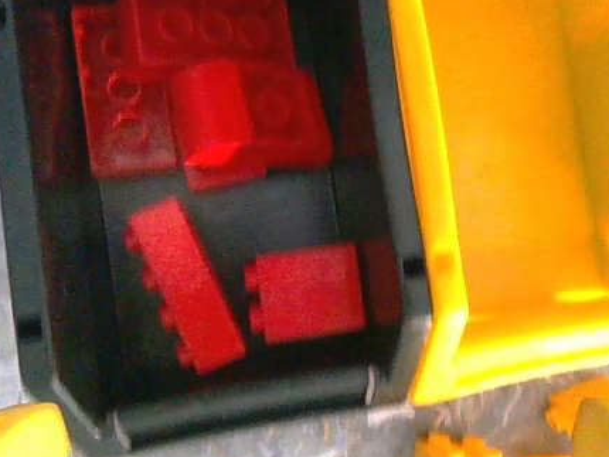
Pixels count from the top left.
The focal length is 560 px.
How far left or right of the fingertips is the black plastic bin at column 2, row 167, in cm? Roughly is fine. left 9
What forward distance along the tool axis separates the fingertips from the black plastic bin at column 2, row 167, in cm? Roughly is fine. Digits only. 8
